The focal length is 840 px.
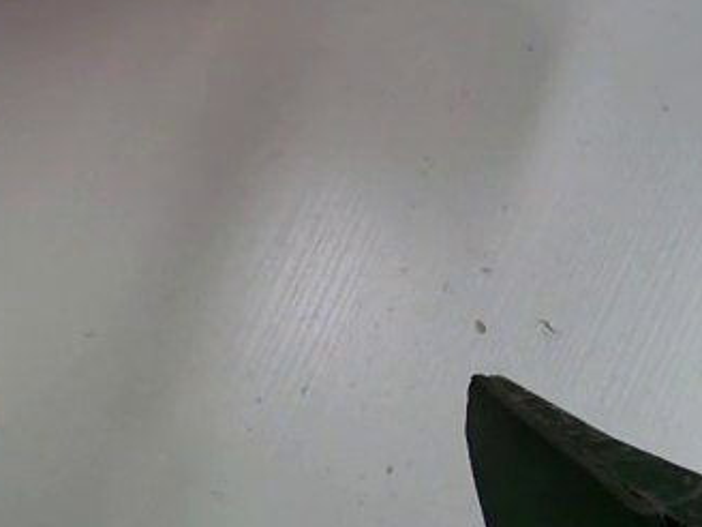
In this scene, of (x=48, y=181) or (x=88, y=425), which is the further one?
(x=48, y=181)

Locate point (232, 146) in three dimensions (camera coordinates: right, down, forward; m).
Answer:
(-0.056, -0.054, 0.392)

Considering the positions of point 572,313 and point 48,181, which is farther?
point 48,181

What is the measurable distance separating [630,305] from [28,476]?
0.879 ft

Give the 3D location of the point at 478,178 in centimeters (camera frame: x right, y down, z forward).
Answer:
(5.4, -3.6, 37.7)

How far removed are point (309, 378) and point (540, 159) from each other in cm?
13.8

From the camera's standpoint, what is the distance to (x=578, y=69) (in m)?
0.387

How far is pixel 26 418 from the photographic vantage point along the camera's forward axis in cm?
36.3

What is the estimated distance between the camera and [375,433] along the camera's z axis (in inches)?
13.77

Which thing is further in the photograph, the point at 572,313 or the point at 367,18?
the point at 367,18

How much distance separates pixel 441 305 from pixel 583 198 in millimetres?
75

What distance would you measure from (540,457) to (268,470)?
0.248 metres

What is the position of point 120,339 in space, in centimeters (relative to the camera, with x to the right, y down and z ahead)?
(-10.4, 3.4, 37.0)

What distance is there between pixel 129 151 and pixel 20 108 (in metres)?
0.066

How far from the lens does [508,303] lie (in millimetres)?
361

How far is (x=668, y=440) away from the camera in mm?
340

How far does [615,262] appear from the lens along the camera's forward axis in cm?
36.2

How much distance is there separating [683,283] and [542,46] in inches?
4.79

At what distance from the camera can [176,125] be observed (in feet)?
1.304

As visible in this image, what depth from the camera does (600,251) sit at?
0.363m

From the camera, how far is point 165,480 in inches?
13.81
